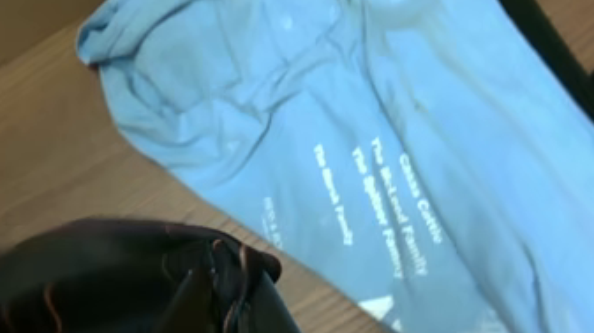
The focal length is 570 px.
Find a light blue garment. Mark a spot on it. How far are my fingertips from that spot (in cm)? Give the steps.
Where the fingertips would meet: at (224, 299), depth ~ 9.5 cm
Light blue garment: at (326, 80), depth ~ 50.5 cm
Ahead = object depth - fingertip depth = 50.5 - 9.5 = 41.0 cm
Right of the fingertips ~ 8.9 cm
Down from the fingertips ~ -4.3 cm
Distance = sqrt(ahead**2 + right**2 + down**2) = sqrt(41.0**2 + 8.9**2 + (-4.3)**2) = 42.2 cm
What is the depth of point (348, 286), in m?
0.473
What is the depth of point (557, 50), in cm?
53.5
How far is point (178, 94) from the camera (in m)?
0.544
